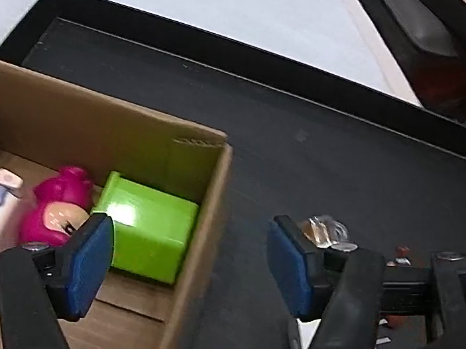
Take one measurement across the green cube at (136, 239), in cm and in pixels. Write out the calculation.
Physical size ≈ 4.8 cm
Opposite edges: (124, 270), (156, 190)
Apparent size = √((156 − 124)² + (270 − 190)²) = 86 px
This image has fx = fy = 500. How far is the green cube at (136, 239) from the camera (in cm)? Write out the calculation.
Depth = focal length × physical size / apparent size = 500 × 4.8 / 86 = 27.9 cm
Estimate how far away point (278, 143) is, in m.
0.35
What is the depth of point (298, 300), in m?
0.10
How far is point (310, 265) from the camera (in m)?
0.10
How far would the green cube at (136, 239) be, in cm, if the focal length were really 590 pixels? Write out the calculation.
Depth = focal length × physical size / apparent size = 590 × 4.8 / 86 = 32.9 cm
